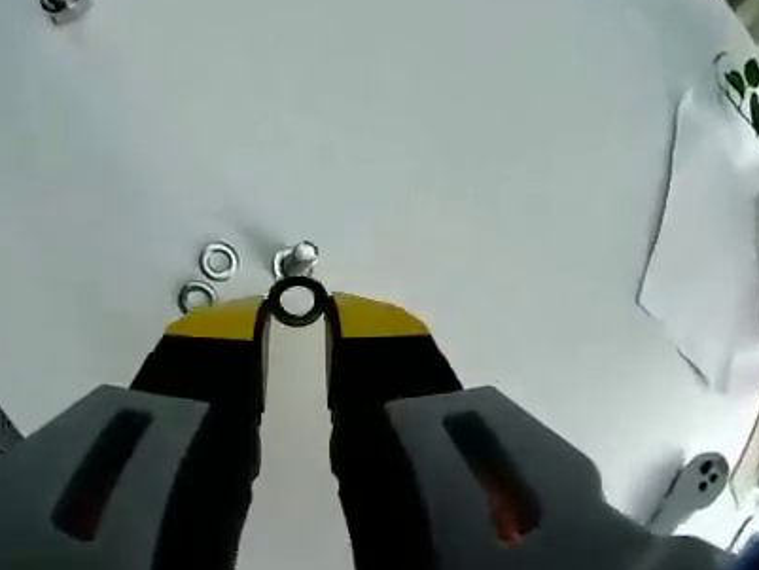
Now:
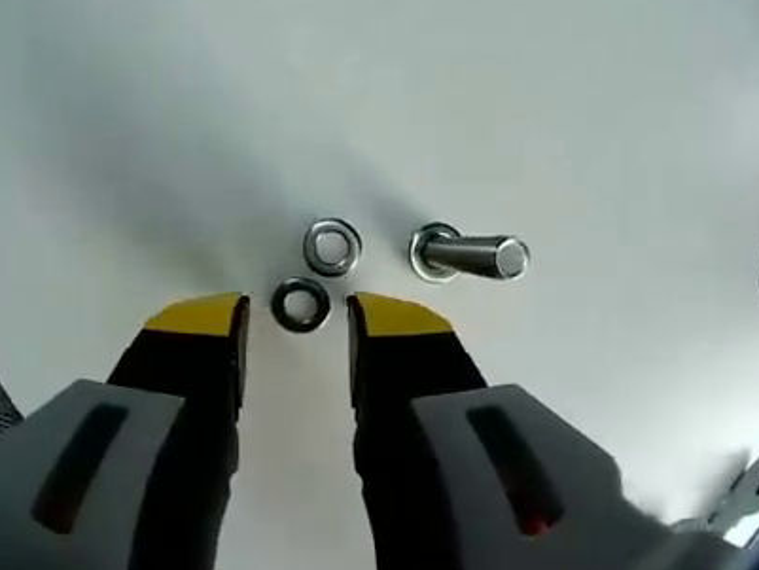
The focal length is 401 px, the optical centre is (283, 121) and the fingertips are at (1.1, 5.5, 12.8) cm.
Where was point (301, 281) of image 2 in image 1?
[198, 284]
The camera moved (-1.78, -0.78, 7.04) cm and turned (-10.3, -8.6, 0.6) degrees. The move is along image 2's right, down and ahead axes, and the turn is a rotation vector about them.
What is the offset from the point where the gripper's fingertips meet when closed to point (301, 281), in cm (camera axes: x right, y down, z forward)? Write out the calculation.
Match in image 1: (198, 284)
Lens distortion: too large to triangulate
Depth ~ 12.5 cm
Right of the camera ~ 0.6 cm
Down from the camera ~ 5.3 cm
Offset = (right, down, depth) - fingertips = (0.6, 5.3, 12.5) - (1.1, 5.5, 12.8) = (-0.5, -0.2, -0.3) cm
Between the fingers? yes
